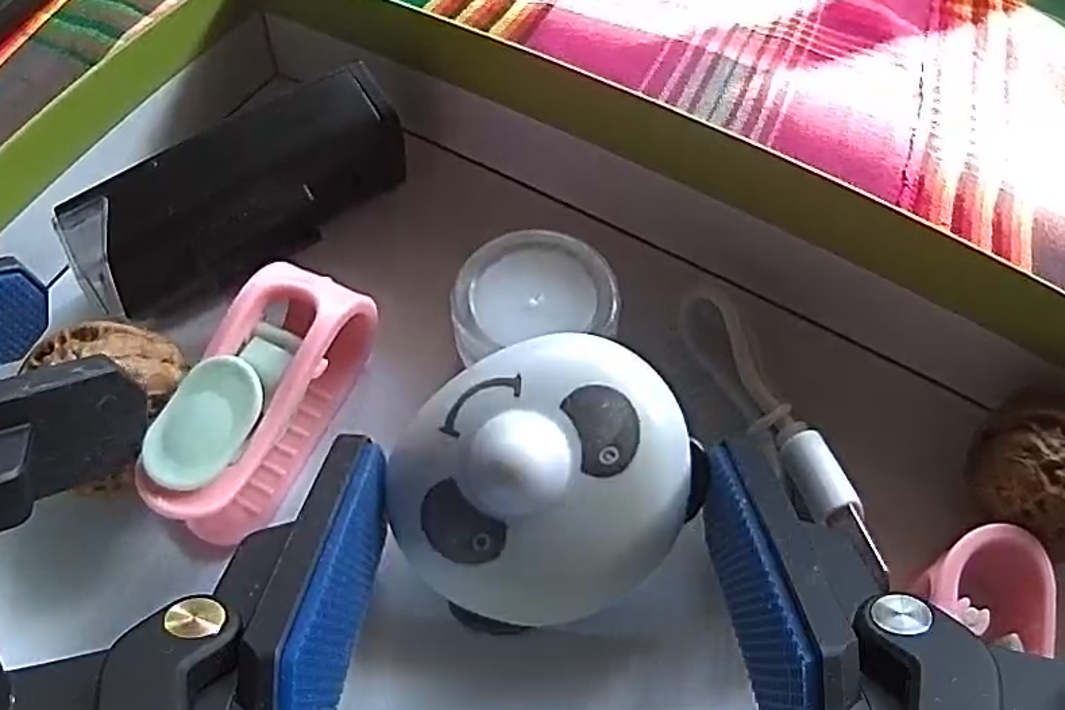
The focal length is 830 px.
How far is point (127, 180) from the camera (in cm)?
13.4
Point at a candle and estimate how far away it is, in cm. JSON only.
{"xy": [539, 288], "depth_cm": 13.3}
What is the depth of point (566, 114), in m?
0.147
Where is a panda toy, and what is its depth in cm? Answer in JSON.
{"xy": [544, 477], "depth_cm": 10.5}
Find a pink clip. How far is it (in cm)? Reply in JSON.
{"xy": [261, 408], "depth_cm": 11.7}
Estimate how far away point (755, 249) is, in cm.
14.4
